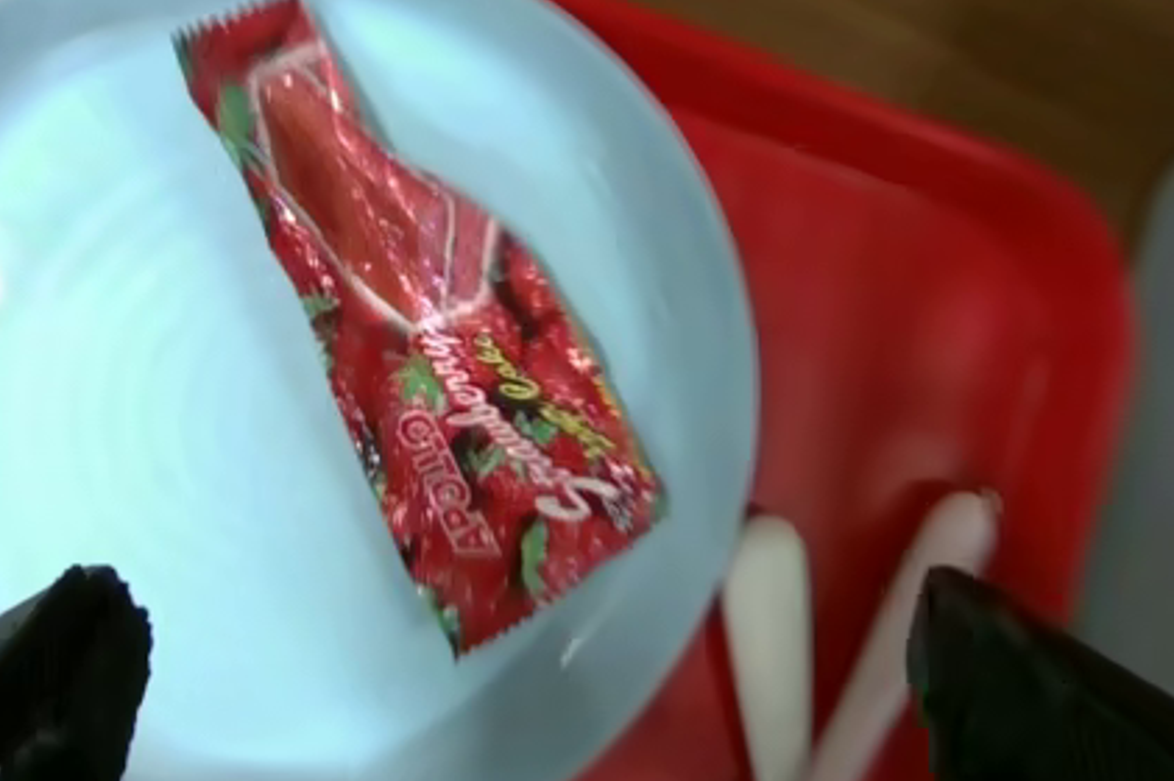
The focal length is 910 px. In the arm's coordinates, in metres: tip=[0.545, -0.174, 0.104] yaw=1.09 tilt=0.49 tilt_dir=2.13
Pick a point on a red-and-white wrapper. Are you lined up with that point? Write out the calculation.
Red-and-white wrapper: at (430, 350)
Going straight down, the gripper lands at: (407, 444)
Gap right in the image: about 0.005 m
Gap up in the image: about 0.019 m
Image right, in the arm's axes = (cos(yaw), sin(yaw)) = (cos(1.09), sin(1.09)) = (0.462, 0.887)
Image up, in the arm's axes = (-sin(yaw), cos(yaw)) = (-0.887, 0.462)
Move = gap right * image right + gap up * image up = 0.005 * (0.462, 0.887) + 0.019 * (-0.887, 0.462) = (-0.015, 0.013) m
Target = tip + move = (0.545, -0.174) + (-0.015, 0.013) = (0.530, -0.161) m
Length of the move = sqrt((-0.015)^2 + 0.013^2) = 0.01985 m
Lined up (within 0.02 m)? 0.01985 < 0.02, so yes
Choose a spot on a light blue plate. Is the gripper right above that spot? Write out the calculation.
Light blue plate: at (138, 405)
Going straight down, the gripper lands at: (407, 444)
Gap right in the image: about -0.053 m
Gap up in the image: about 0.007 m
Image right, in the arm's axes = (cos(yaw), sin(yaw)) = (cos(1.09), sin(1.09)) = (0.462, 0.887)
Image up, in the arm's axes = (-sin(yaw), cos(yaw)) = (-0.887, 0.462)
Move = gap right * image right + gap up * image up = -0.053 * (0.462, 0.887) + 0.007 * (-0.887, 0.462) = (-0.031, -0.044) m
Target = tip + move = (0.545, -0.174) + (-0.031, -0.044) = (0.514, -0.218) m
Length of the move = sqrt((-0.031)^2 + (-0.044)^2) = 0.054 m
Lined up (within 0.02 m)? 0.054 >= 0.02, so no
